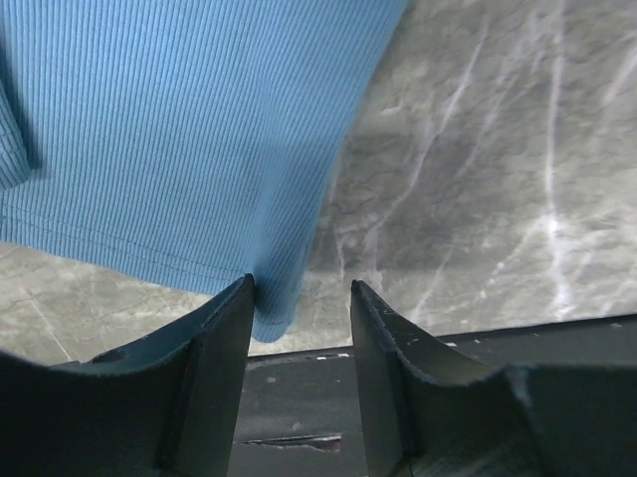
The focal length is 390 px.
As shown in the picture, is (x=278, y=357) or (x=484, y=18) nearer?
(x=484, y=18)

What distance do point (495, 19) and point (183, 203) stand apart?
121 millimetres

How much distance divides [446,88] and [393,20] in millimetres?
28

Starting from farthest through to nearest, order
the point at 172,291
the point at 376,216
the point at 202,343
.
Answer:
the point at 172,291 > the point at 376,216 > the point at 202,343

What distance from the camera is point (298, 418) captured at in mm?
220

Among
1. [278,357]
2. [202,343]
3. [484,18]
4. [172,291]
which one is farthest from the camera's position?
[278,357]

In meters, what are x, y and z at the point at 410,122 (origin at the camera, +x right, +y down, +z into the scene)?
(0.032, -0.040, 0.132)

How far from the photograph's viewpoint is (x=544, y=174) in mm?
142

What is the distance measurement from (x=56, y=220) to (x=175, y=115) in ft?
0.220

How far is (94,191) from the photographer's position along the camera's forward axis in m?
0.145

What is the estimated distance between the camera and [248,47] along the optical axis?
11.9 centimetres

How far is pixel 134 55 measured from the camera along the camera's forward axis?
12.0 cm

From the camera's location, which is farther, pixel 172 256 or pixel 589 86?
pixel 172 256

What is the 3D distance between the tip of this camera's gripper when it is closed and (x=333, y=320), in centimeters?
4.2

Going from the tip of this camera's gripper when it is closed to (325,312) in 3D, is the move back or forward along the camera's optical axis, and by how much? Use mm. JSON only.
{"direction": "forward", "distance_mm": 31}

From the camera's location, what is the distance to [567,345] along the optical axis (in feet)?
0.629

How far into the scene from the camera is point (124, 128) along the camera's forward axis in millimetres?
133

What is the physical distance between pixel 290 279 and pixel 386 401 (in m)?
0.089

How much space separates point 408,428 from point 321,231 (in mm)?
102

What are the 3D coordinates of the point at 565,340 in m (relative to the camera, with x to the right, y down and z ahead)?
(0.123, 0.049, 0.190)

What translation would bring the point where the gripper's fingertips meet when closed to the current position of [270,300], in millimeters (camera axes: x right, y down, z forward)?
(-14, 7, 12)

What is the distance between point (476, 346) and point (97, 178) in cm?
18.4

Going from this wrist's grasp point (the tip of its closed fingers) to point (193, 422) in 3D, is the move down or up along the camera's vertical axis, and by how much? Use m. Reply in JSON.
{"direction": "down", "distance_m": 0.020}

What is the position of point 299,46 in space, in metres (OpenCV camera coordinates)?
(-0.005, -0.058, 0.115)

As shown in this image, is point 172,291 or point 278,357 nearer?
point 172,291

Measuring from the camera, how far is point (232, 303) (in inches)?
4.49

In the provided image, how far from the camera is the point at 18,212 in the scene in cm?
14.8
